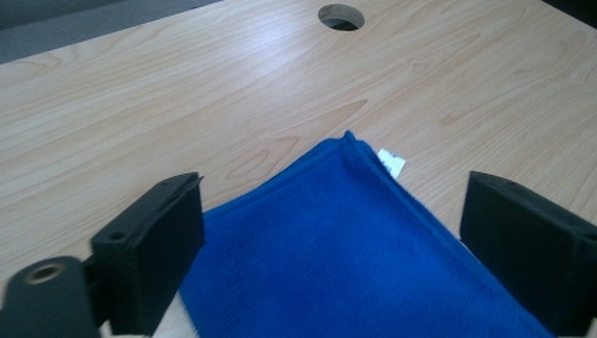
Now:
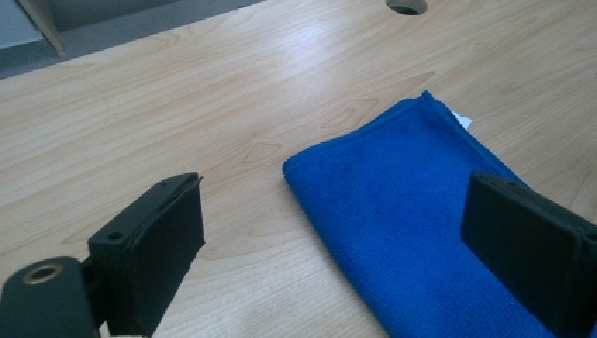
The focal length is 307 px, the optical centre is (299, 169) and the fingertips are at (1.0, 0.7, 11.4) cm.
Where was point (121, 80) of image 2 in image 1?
out of view
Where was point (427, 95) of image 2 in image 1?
[349, 136]
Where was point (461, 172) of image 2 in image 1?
[388, 233]
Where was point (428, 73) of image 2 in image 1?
[360, 102]
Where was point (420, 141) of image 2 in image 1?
[341, 194]
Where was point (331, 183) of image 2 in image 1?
[218, 267]
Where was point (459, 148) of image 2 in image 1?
[387, 201]
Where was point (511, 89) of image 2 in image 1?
[451, 119]
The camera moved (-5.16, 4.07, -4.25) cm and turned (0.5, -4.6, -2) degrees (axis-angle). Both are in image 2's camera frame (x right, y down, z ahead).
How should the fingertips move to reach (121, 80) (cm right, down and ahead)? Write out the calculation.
Match in image 1: out of view, so can't triangulate
Depth by eye: about 27.0 cm
Right of the camera: about -15.8 cm
Down from the camera: about -7.9 cm
From the fingertips = (right, down, depth) - fingertips = (-15.8, -7.9, 27.0) - (1.0, 0.7, 11.4) = (-16.8, -8.6, 15.6) cm
Between the fingers? no
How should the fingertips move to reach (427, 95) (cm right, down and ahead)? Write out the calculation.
Match in image 1: (349, 136)
Lens distortion: small
Without the rotation = (349, 136) rotated by (-0.5, 4.6, 2) degrees = (376, 140)
Parallax in x = 376 - 427 = -51 px
Pixels from centre = 376 - 299 = 77 px
Depth = (focal length * move right - pixels from centre * move ahead) / parallax = (307 * (-5.16) - 77 * (-4.25)) / (-51) = (-1584.12 - (-327.25)) / (-51) = -1256.87 / (-51) = 24.6 cm
Right of the camera = (x - centre x) * depth / focal length = (427 - 299) * 24.6 / 307 = 10.3 cm
Down from the camera = (y - centre y) * depth / focal length = (95 - 169) * 24.6 / 307 = -5.9 cm
From the fingertips = (right, down, depth) - fingertips = (10.3, -5.9, 24.6) - (1.0, 0.7, 11.4) = (9.3, -6.6, 13.2) cm
Between the fingers? no
